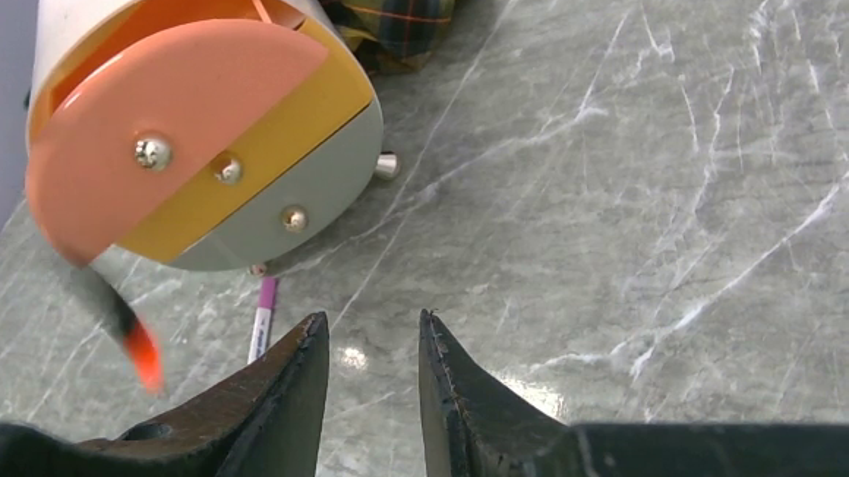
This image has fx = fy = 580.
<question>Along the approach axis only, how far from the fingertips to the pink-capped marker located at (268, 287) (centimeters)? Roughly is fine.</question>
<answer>Around 23 centimeters forward.</answer>
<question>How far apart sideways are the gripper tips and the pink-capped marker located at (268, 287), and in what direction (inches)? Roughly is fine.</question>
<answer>Probably 4 inches left.</answer>
